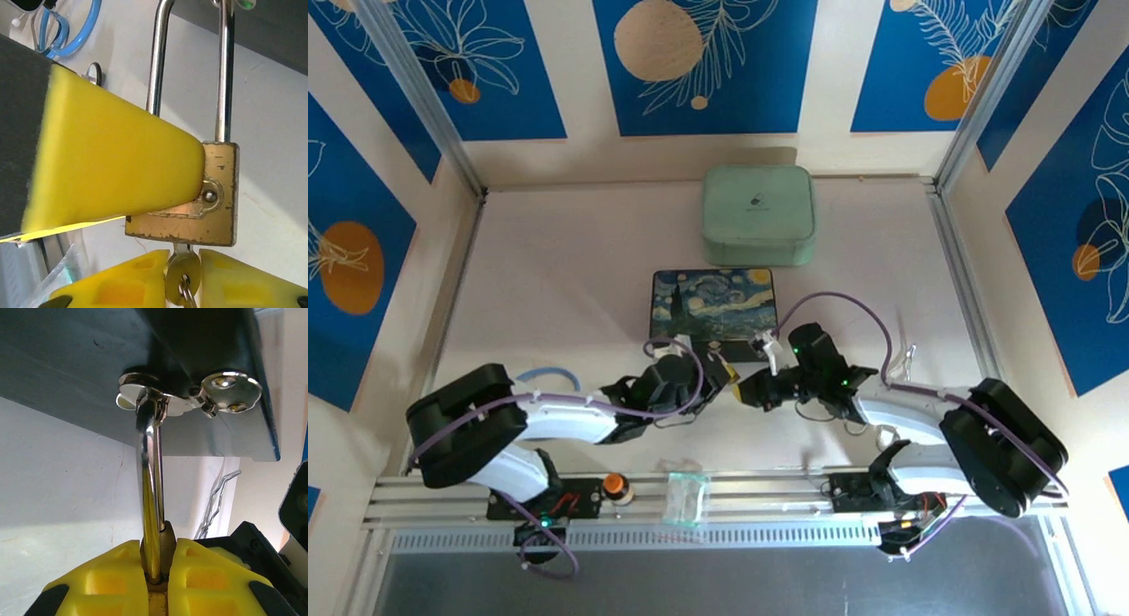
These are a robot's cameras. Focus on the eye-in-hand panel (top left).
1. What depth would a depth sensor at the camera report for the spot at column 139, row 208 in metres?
Approx. 0.066 metres.
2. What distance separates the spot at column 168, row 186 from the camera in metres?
Approx. 0.068 metres.
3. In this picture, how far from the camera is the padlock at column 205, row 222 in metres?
Approx. 0.073 metres.
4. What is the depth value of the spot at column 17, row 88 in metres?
Approx. 0.064 metres.
